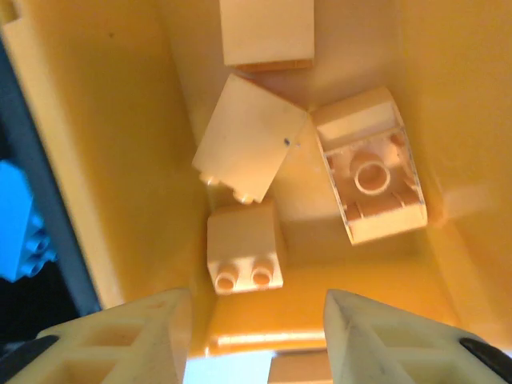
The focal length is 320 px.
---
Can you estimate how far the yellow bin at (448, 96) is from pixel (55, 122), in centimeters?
About 11.5 centimeters
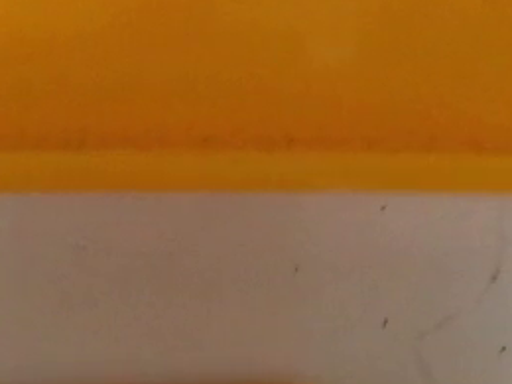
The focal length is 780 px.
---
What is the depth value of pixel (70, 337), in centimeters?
About 8.9 centimeters
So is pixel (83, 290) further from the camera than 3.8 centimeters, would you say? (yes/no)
Yes
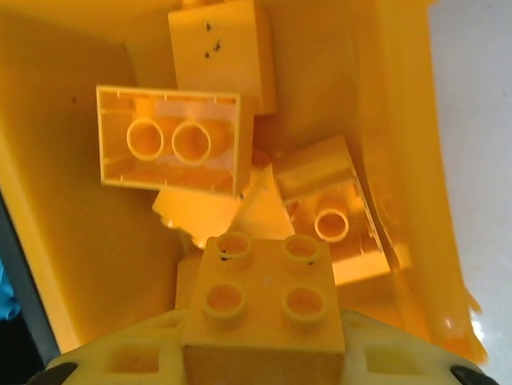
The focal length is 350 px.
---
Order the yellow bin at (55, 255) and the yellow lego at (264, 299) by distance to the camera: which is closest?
The yellow lego
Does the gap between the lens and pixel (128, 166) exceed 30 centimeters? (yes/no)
No
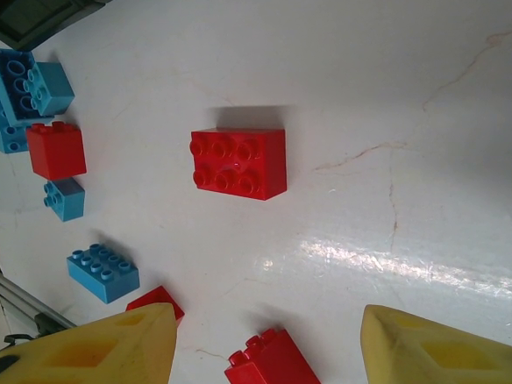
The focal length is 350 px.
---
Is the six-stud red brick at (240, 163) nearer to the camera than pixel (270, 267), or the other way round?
The six-stud red brick at (240, 163)
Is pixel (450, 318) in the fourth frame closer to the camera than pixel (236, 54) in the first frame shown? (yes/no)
No
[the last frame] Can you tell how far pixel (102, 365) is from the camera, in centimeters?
About 6.1 centimeters
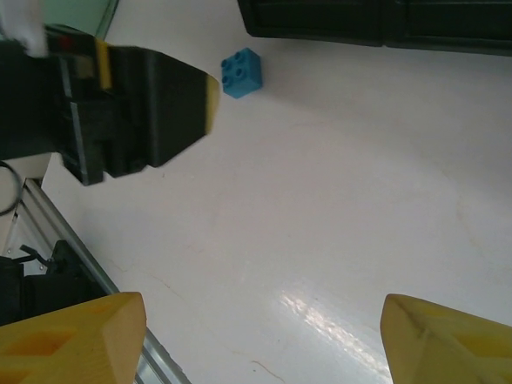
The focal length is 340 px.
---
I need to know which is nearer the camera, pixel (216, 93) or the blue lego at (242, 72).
Pixel (216, 93)
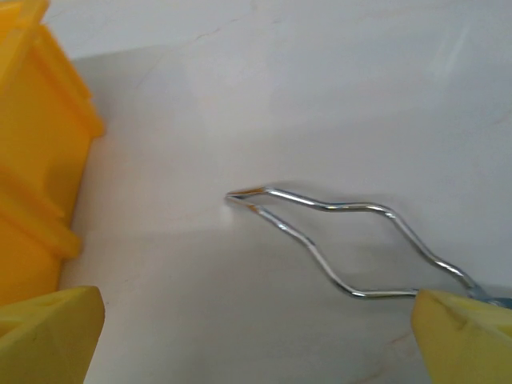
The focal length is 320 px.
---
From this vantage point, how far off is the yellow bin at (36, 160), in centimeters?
About 15.1 centimeters
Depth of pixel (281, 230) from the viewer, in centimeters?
About 16.1 centimeters
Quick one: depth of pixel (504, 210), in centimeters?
About 15.3 centimeters
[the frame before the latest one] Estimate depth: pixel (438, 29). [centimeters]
About 18.3 centimeters
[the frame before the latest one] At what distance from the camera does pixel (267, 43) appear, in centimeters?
About 30.8 centimeters
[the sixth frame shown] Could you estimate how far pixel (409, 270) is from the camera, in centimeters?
About 14.2 centimeters
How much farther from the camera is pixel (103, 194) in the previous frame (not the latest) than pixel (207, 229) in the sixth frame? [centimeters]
29.1 centimeters
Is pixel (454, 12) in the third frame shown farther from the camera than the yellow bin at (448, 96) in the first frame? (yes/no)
Yes
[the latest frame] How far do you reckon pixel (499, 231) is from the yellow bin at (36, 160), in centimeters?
About 22.4 centimeters
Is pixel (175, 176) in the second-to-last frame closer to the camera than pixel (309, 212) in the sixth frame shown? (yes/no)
No
